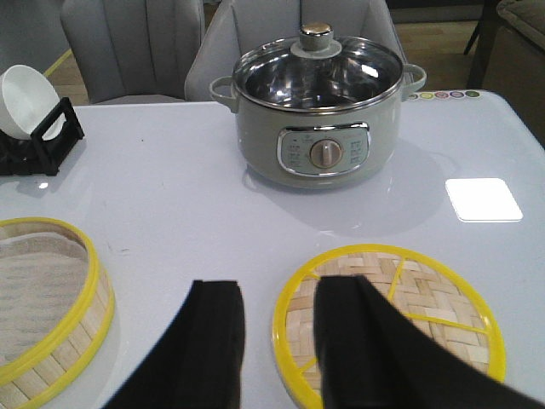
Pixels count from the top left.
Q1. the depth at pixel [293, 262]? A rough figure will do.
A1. 20 inches

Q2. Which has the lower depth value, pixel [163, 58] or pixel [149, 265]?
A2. Pixel [149, 265]

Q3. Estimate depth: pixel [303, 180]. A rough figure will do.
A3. 22 inches

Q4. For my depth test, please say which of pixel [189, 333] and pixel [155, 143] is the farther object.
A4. Pixel [155, 143]

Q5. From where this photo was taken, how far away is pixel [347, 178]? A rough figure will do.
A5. 22 inches

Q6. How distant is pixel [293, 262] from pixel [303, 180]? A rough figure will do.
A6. 5 inches

